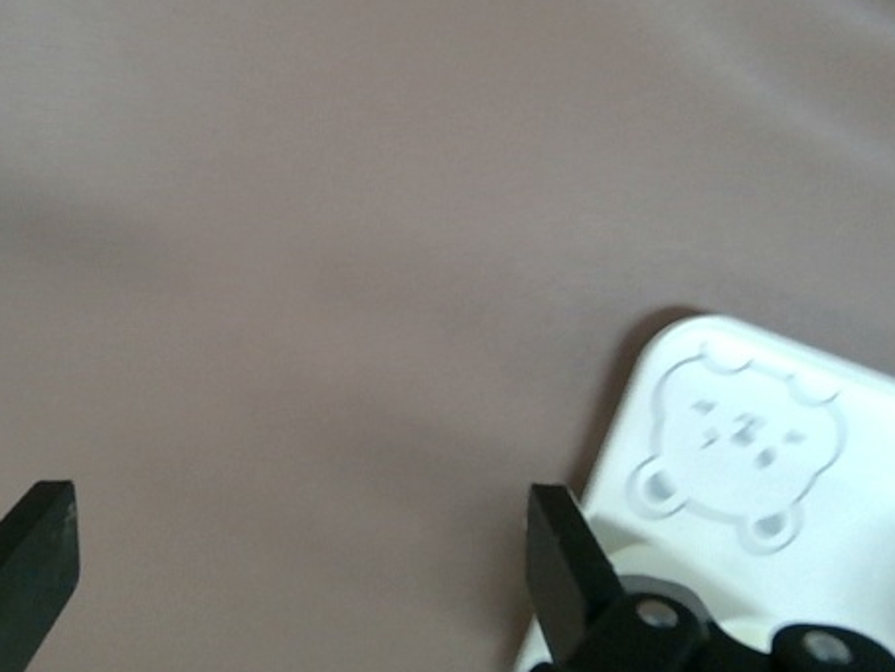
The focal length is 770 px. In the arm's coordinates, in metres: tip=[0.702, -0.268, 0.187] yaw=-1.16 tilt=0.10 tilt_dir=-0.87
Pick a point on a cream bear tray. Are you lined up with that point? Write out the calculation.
Cream bear tray: pixel (781, 479)
Where the gripper would land: (289, 348)
Offset right in the image: about 0.240 m
Offset up in the image: about -0.075 m
Image right, in the arm's axes = (cos(yaw), sin(yaw)) = (cos(-1.16), sin(-1.16)) = (0.399, -0.917)
Image up, in the arm's axes = (-sin(yaw), cos(yaw)) = (0.917, 0.399)
Move = offset right * image right + offset up * image up = 0.240 * (0.399, -0.917) + (-0.075) * (0.917, 0.399) = (0.027, -0.250) m
Goal = tip + move = (0.702, -0.268) + (0.027, -0.250) = (0.729, -0.518) m
Distance to move = sqrt(0.027^2 + (-0.250)^2) = 0.251 m
Lined up (within 0.02 m)? 0.251 >= 0.02, so no
